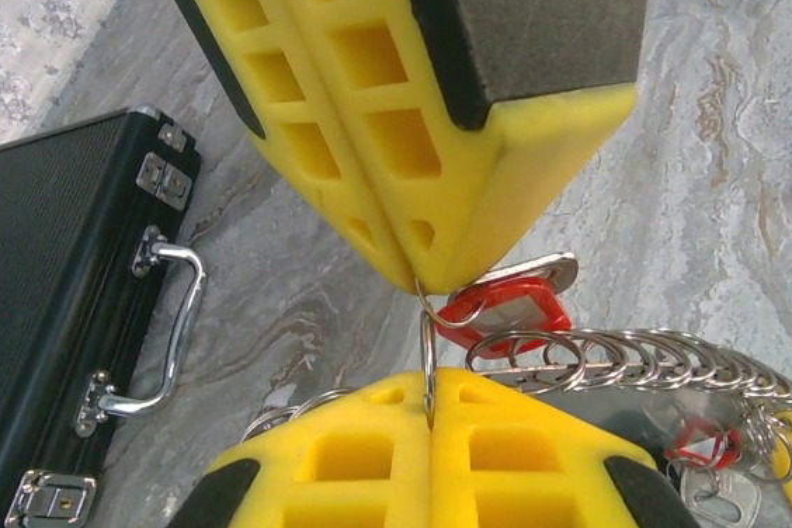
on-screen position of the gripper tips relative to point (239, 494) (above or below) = above
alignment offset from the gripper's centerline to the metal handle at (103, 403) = 18.2 cm to the left / 16.6 cm down
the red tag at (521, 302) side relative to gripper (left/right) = right
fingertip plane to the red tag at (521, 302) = 1.3 cm
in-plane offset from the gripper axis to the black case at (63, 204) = 23.8 cm to the left / 8.8 cm down
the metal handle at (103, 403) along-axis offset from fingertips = 15.5 cm
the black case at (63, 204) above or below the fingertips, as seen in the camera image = above
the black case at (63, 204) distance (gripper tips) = 35.4 cm
